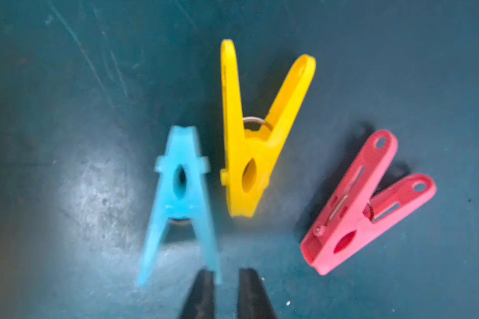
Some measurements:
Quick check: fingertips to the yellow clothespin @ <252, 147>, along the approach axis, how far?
2.0 cm more.

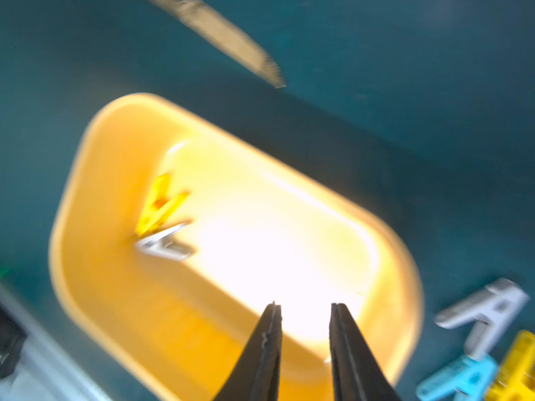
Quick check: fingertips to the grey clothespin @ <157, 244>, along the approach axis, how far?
11.7 cm more.

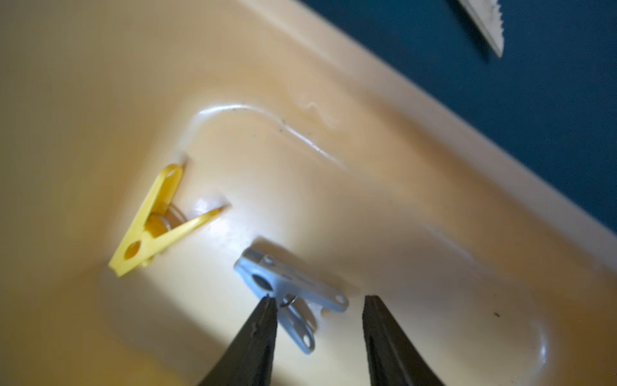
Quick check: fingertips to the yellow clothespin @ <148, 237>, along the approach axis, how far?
2.3 cm more.

